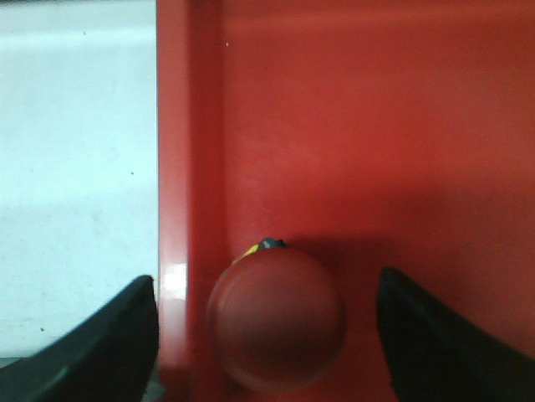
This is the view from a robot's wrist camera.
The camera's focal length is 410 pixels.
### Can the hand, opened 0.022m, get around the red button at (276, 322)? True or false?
false

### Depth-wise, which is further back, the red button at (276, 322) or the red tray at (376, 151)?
The red tray is farther.

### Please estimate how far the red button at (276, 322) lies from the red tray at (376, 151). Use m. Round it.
Looks like 0.11m.

